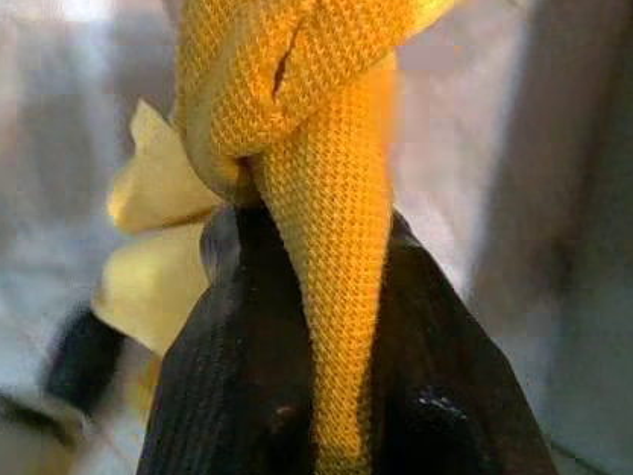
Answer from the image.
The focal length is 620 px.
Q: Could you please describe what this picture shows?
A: A bright yellow-orange piece of textured fabric hangs over and between the dark fingers of a gripper, with paler yellow shapes to the left and a blurry, light background.
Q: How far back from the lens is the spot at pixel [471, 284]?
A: 0.816 m
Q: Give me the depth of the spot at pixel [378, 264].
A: 0.064 m
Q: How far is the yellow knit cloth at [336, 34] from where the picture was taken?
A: 0.059 m
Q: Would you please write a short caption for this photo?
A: Textured yellow fabric at a black gripper.
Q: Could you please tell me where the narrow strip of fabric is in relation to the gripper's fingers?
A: The strip of fabric is between the gripper's two dark fingers.
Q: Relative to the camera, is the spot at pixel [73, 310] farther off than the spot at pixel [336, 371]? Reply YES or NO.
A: YES
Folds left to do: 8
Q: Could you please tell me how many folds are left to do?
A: 8 folds
